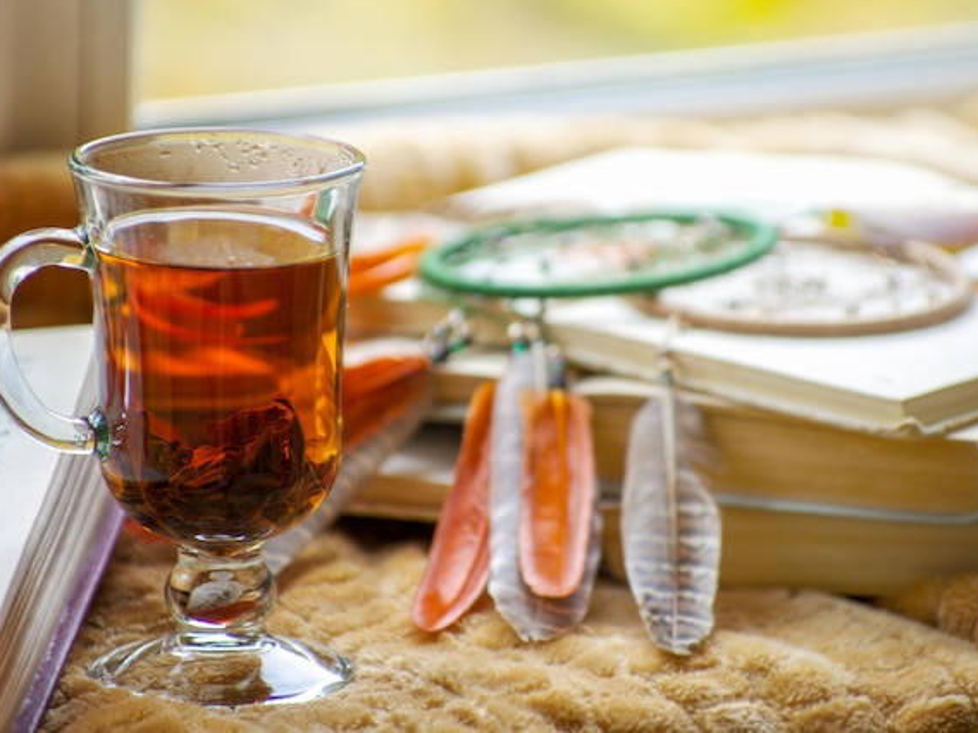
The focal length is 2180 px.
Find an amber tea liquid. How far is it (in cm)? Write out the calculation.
Pixel: (221, 372)
Opposite edges: (214, 210), (224, 548)
Span in the image = sqrt((224 - 214)**2 + (548 - 210)**2) = 338 px
True span ~ 8.5 cm
Distance from the camera = focal length * true span / span in the image = 2180 * 8.5 / 338 = 54.8 cm
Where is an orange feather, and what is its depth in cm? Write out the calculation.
Pixel: (460, 529)
Opposite edges: (438, 630), (489, 382)
Span in the image = sqrt((489 - 438)**2 + (630 - 382)**2) = 253 px
True span ~ 7.3 cm
Distance from the camera = focal length * true span / span in the image = 2180 * 7.3 / 253 = 62.9 cm
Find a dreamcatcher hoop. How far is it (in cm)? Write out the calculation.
Pixel: (593, 253)
Opposite edges: (420, 267), (775, 240)
Span in the image = sqrt((775 - 420)**2 + (267 - 240)**2) = 356 px
True span ~ 12.2 cm
Distance from the camera = focal length * true span / span in the image = 2180 * 12.2 / 356 = 74.7 cm
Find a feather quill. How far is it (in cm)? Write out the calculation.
Pixel: (505, 515)
Opposite edges: (515, 339), (543, 639)
Span in the image = sqrt((543 - 515)**2 + (639 - 339)**2) = 301 px
True span ~ 8.6 cm
Distance from the camera = focal length * true span / span in the image = 2180 * 8.6 / 301 = 62.3 cm
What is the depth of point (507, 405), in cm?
66.7
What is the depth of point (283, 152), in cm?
58.1
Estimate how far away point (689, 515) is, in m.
0.624
